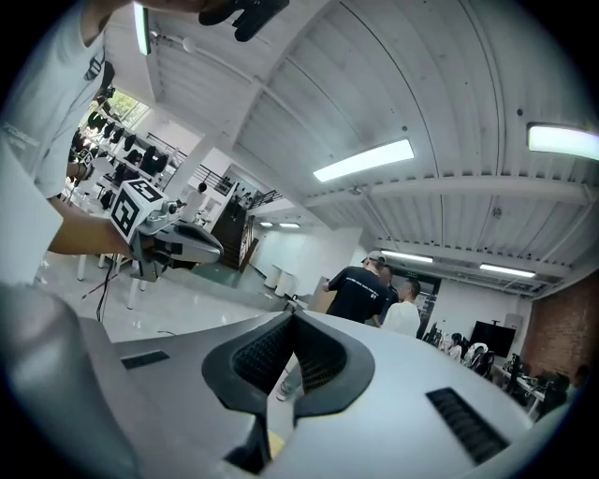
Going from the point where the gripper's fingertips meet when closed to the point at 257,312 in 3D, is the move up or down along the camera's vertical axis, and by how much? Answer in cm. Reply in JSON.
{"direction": "down", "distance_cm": 154.4}

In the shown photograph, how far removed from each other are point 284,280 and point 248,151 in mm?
3342

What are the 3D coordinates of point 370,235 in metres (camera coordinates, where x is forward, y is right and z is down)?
(3.520, 1.916, -0.155)

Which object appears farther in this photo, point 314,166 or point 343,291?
point 314,166

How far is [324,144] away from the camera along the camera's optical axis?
159.4 cm

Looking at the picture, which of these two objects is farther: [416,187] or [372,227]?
[372,227]

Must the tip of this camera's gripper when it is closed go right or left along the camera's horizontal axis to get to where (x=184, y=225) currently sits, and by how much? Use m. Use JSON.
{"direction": "left", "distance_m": 0.202}

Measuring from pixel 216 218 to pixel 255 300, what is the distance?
266.3 centimetres

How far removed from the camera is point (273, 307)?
3.316 metres

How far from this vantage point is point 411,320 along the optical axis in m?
0.983

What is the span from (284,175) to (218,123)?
1.660 meters

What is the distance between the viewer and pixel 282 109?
140.2 cm

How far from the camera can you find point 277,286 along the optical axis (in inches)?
157.71

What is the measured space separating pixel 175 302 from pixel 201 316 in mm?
448

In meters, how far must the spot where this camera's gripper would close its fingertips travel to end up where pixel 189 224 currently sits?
0.247

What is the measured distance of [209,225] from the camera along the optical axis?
3.792 metres

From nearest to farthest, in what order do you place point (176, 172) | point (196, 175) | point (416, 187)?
point (416, 187), point (176, 172), point (196, 175)

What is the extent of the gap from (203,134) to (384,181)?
3251mm

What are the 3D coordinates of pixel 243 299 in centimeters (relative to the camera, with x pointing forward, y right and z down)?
(289.1, -120.5, 130.4)

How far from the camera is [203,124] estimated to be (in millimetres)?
1904

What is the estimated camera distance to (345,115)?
1171 millimetres

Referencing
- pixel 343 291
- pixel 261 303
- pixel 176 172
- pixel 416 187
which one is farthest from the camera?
pixel 261 303

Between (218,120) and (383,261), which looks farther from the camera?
(218,120)

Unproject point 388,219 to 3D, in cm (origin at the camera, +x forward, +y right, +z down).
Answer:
(260.2, 186.6, -44.8)

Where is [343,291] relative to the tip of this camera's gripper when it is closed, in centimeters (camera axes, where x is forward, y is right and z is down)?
(102.8, 39.6, 37.6)

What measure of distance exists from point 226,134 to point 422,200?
11.784ft

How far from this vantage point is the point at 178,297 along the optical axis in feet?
5.758
